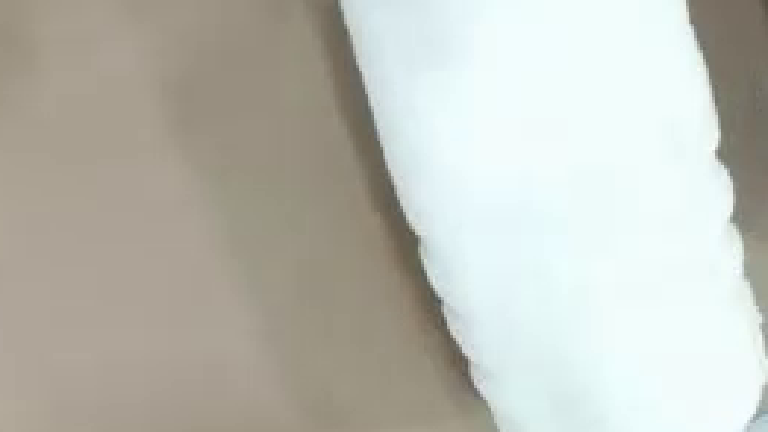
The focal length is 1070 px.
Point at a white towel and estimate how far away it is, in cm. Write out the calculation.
Pixel: (534, 213)
Edge pixels: (376, 130), (702, 53)
Span in the image = √((702 - 376)² + (130 - 53)²) = 335 px
Actual span ≈ 8.7 cm
Distance from the camera = focal length · actual span / span in the image = 1070 · 8.7 / 335 = 27.8 cm
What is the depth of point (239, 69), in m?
0.28
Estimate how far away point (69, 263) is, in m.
0.27
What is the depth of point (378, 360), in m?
0.32
